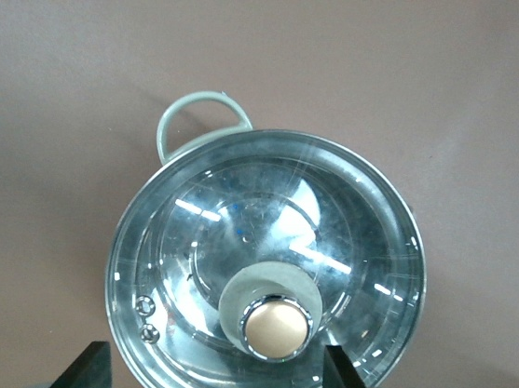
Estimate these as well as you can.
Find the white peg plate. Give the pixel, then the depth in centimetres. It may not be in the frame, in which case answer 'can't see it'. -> can't see it
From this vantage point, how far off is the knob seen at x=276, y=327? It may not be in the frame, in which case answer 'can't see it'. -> The knob seen at x=276, y=327 sits about 21.4 centimeters away.
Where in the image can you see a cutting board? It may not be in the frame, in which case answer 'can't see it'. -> can't see it
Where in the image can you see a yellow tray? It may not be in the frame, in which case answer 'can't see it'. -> can't see it
